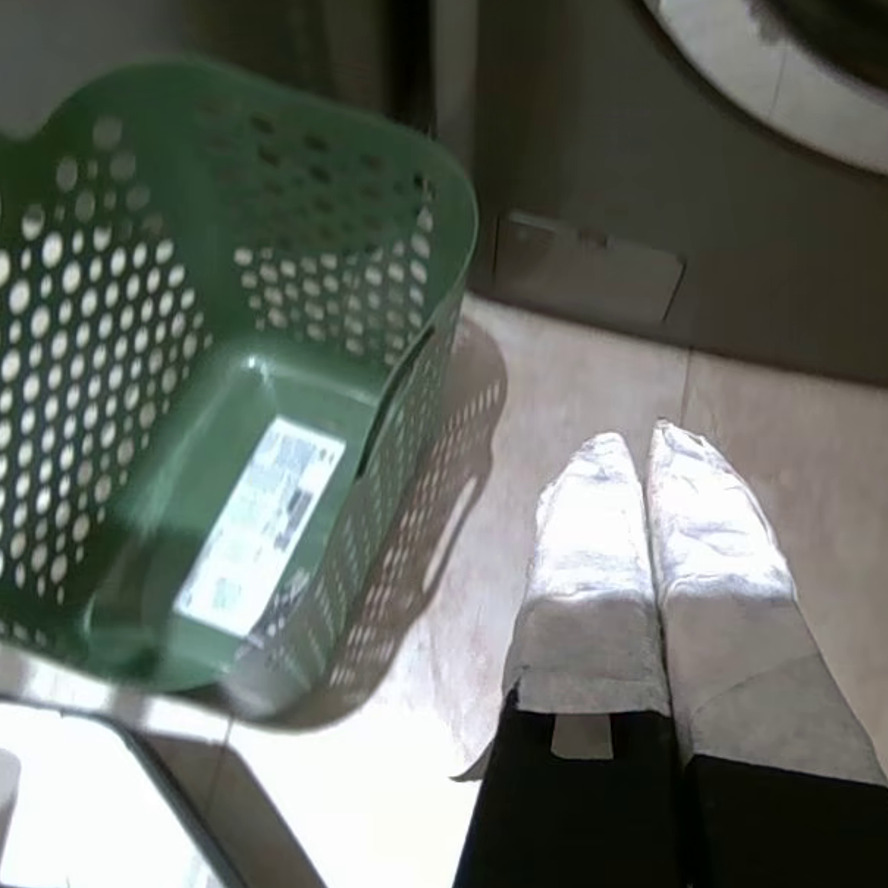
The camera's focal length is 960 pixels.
The distance between the lens and the basket is 31 inches.
Measured end to end, the white taped label is approximately 8 inches.
The true width of the white taped label is 3 inches.
